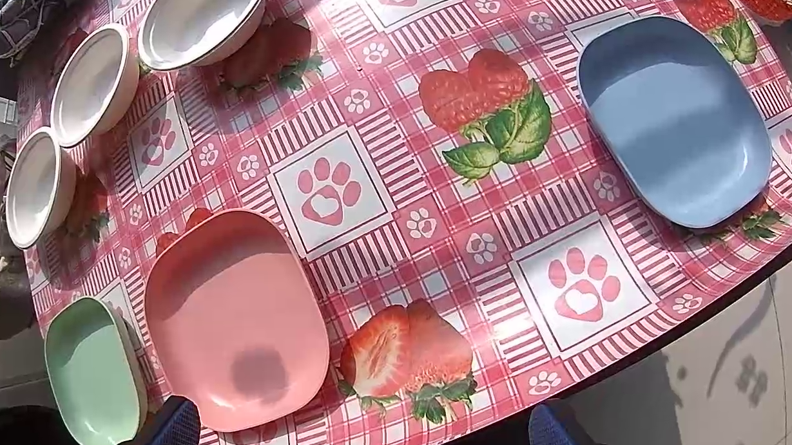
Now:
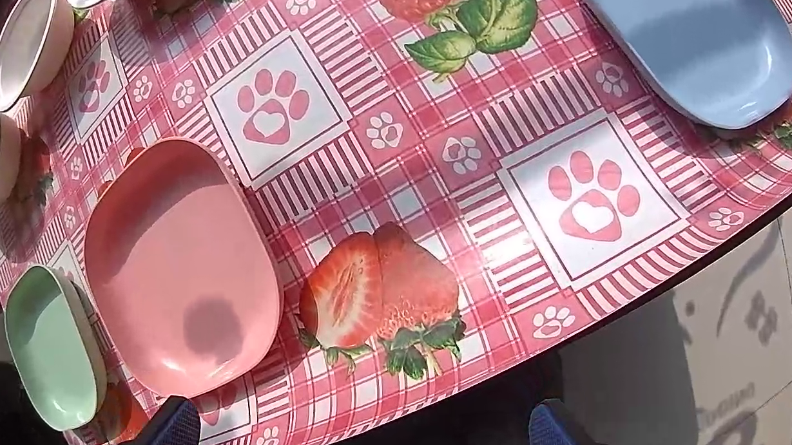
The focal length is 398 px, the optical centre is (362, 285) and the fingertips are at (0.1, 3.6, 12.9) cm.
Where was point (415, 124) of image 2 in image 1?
[446, 220]
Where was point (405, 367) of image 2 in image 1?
[427, 414]
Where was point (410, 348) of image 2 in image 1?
[431, 400]
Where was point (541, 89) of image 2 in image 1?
[548, 195]
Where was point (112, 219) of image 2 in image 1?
[174, 270]
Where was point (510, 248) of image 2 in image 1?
[514, 324]
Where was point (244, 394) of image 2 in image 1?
[285, 431]
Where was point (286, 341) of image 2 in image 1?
[326, 389]
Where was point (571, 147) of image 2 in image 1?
[568, 244]
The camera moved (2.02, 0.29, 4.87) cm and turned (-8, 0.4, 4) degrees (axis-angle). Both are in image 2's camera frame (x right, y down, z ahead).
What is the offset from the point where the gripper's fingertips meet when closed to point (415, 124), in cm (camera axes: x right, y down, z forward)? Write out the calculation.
Match in image 1: (446, 220)
Lens distortion: too large to triangulate
Estimated depth: about 18.6 cm
Right of the camera: about 2.6 cm
Down from the camera: about -8.0 cm
Offset = (right, down, depth) - fingertips = (2.6, -8.0, 18.6) - (0.1, 3.6, 12.9) = (2.5, -11.6, 5.7) cm
Between the fingers? no
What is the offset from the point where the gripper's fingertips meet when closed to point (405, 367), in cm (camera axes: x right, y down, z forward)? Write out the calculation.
Match in image 1: (427, 414)
Lens distortion: too large to triangulate
Estimated depth: about 17.5 cm
Right of the camera = (x - centre x) * depth / focal length = (405 - 362) * 17.5 / 398 = 1.9 cm
Down from the camera = (y - centre y) * depth / focal length = (367 - 285) * 17.5 / 398 = 3.6 cm
Offset = (right, down, depth) - fingertips = (1.9, 3.6, 17.5) - (0.1, 3.6, 12.9) = (1.8, 0.0, 4.6) cm
Between the fingers? no
